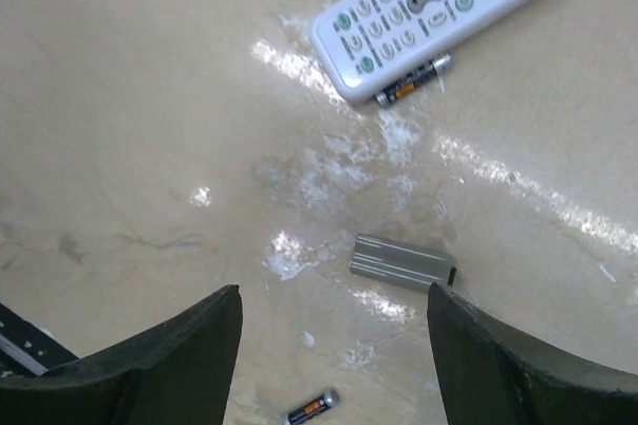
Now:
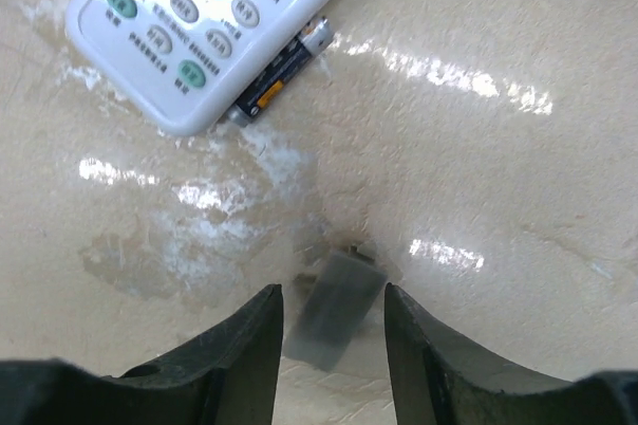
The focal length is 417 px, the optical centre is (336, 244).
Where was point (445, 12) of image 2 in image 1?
[525, 68]
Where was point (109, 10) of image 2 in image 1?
[335, 22]
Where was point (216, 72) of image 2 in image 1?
[380, 66]
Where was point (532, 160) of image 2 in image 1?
[567, 175]
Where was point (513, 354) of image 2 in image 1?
[526, 325]
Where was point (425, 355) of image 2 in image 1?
on the gripper
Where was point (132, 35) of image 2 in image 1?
[342, 37]
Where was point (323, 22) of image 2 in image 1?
[449, 57]
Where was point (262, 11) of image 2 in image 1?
[417, 39]
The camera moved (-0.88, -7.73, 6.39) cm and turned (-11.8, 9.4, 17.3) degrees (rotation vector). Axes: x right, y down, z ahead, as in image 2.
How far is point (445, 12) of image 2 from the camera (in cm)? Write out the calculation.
In image 1: (525, 68)
Lens distortion: small
Corrected for the turn = (525, 68) rotated by (11.8, -9.4, -17.3) degrees = (390, -75)
Parallax in y = -75 - 12 = -87 px
Pixels from centre = -75 - 244 = -319 px
Depth = (focal length * move down - pixels from centre * move ahead) / parallax = (417 * (-7.73) - (-319) * 6.39) / (-87) = (-3223.41 - (-2038.41)) / (-87) = -1185 / (-87) = 13.6 cm
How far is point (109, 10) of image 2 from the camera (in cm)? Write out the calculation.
In image 1: (335, 22)
Lens distortion: small
Corrected for the turn = (335, 22) rotated by (11.8, -9.4, -17.3) degrees = (168, -88)
Parallax in y = -88 - 10 = -98 px
Pixels from centre = -88 - 244 = -332 px
Depth = (focal length * move down - pixels from centre * move ahead) / parallax = (417 * (-7.73) - (-332) * 6.39) / (-98) = (-3223.41 - (-2121.48)) / (-98) = -1101.93 / (-98) = 11.2 cm
